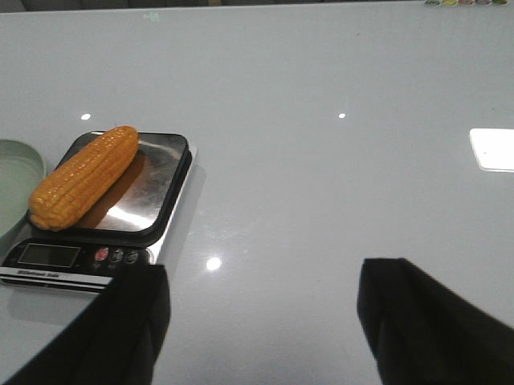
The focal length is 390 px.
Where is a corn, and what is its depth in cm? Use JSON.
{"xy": [65, 196], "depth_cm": 35.0}
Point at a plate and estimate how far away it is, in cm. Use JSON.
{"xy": [22, 164], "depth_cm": 48.7}
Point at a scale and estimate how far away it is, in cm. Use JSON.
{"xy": [122, 233], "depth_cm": 36.3}
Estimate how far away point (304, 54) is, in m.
0.624
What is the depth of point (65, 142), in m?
0.525
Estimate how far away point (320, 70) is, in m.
0.588
